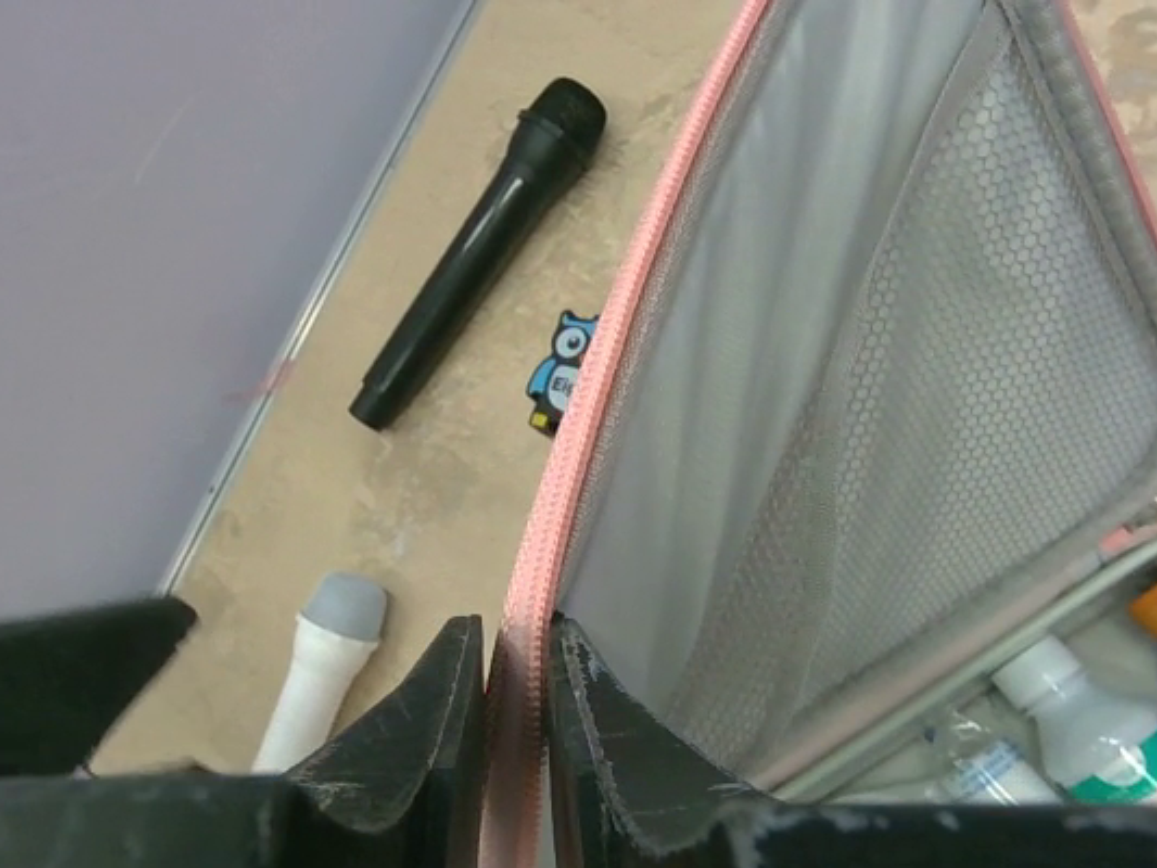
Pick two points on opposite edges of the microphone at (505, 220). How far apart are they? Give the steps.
True size: about 22.6 cm
Opposite edges: (385, 426), (584, 88)
Apparent size = sqrt((584 - 385)^2 + (426 - 88)^2) = 392 px
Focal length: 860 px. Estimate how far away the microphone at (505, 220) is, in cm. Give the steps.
Depth = focal length * true size / apparent size = 860 * 22.6 / 392 = 49.6 cm
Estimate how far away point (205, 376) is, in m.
0.620
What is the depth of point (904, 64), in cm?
17.9
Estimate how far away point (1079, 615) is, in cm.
32.0
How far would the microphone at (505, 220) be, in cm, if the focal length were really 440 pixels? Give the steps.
Depth = focal length * true size / apparent size = 440 * 22.6 / 392 = 25.4 cm
